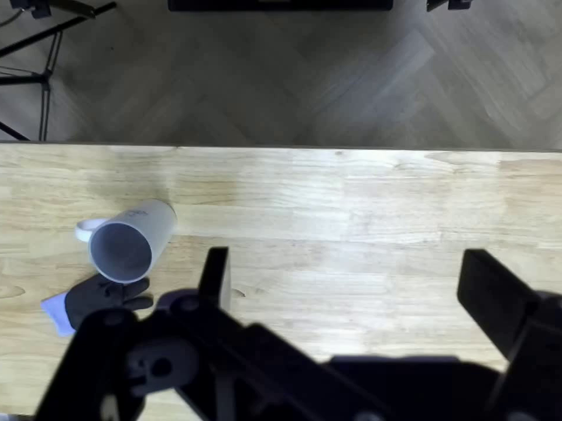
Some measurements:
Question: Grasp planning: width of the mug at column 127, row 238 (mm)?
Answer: 116 mm

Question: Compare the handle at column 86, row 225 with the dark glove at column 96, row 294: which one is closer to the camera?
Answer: the handle

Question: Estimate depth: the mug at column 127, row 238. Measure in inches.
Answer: 24.8 in

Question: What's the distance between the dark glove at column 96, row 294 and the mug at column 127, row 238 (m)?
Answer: 0.128 m

